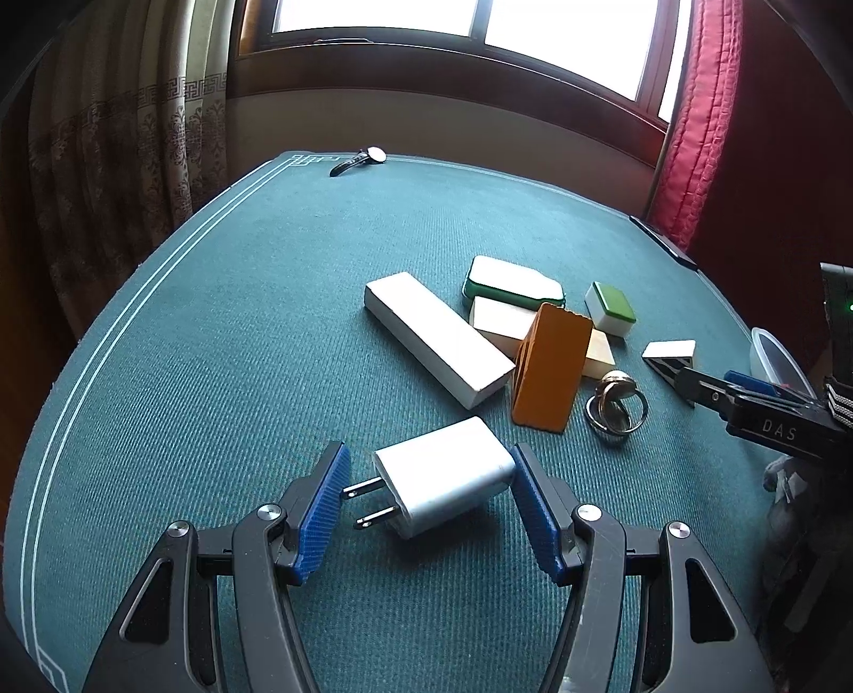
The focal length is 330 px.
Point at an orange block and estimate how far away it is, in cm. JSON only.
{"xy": [552, 354], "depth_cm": 15.2}
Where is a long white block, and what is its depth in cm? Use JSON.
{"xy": [451, 349], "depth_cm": 15.9}
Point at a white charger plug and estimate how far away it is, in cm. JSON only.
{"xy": [436, 475], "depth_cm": 10.3}
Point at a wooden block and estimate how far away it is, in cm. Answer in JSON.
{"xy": [600, 362], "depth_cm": 17.5}
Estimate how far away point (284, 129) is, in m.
0.548
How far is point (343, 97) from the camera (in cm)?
51.4
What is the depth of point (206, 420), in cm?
12.6
